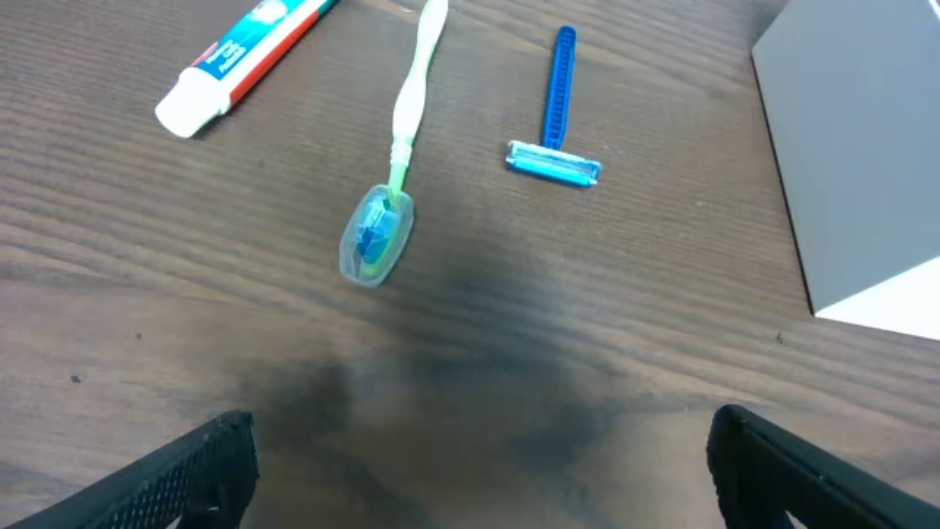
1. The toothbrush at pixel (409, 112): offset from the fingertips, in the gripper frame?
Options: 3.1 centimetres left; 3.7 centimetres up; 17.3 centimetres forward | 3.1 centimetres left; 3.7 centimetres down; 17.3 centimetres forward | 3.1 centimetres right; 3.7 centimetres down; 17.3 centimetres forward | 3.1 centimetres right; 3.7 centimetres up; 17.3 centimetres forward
3.1 centimetres left; 3.7 centimetres up; 17.3 centimetres forward
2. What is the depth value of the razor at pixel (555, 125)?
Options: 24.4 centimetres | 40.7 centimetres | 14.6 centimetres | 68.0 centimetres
24.4 centimetres
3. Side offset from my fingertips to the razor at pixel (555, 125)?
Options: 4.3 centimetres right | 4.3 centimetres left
4.3 centimetres right
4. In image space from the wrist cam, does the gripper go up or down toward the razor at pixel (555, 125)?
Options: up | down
up
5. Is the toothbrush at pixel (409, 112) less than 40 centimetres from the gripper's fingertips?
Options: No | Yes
Yes
